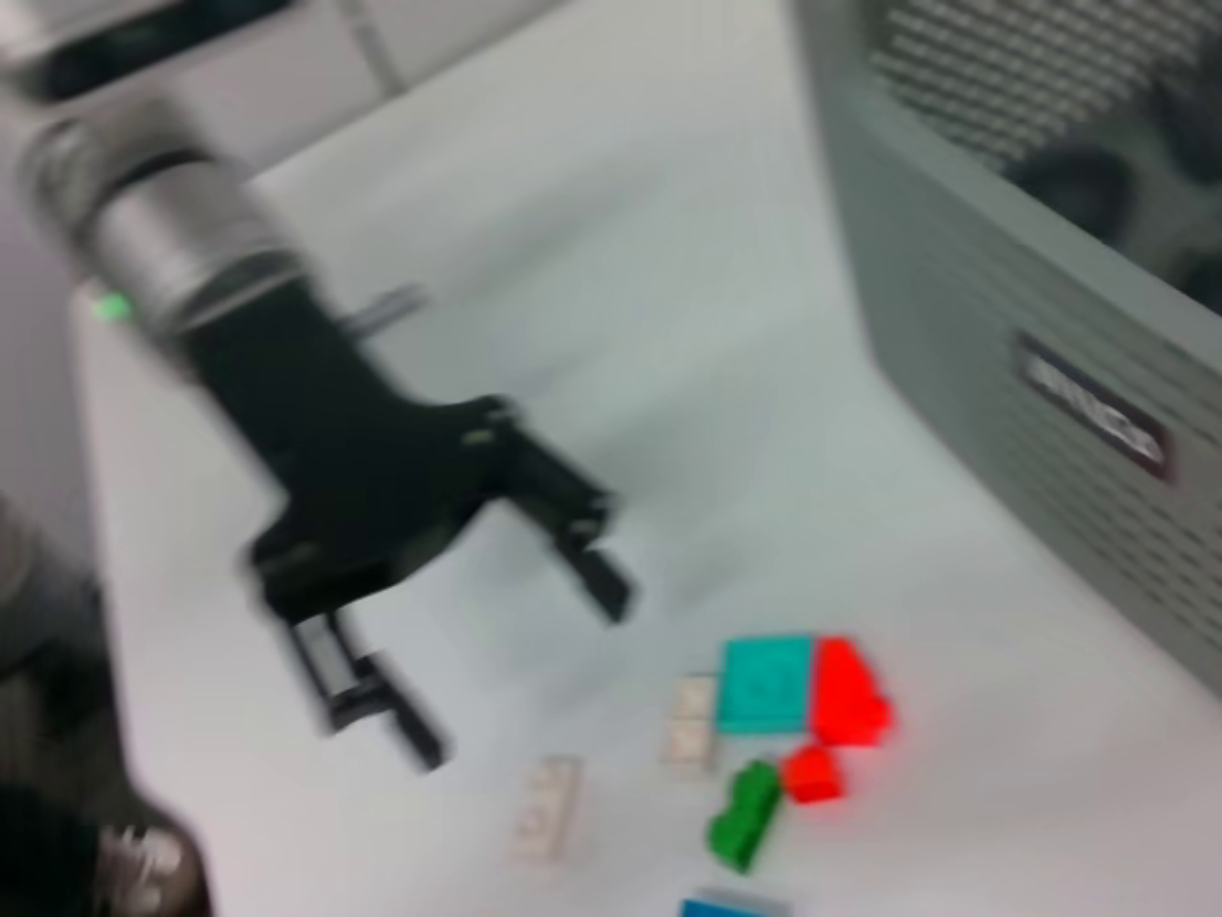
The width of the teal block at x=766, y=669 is 0.031 metres.
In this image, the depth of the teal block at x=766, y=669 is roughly 0.385 metres.
